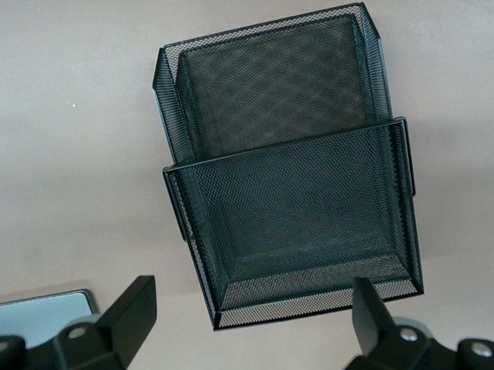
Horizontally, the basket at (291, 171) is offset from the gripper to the right.
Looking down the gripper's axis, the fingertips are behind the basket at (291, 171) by 33 cm.
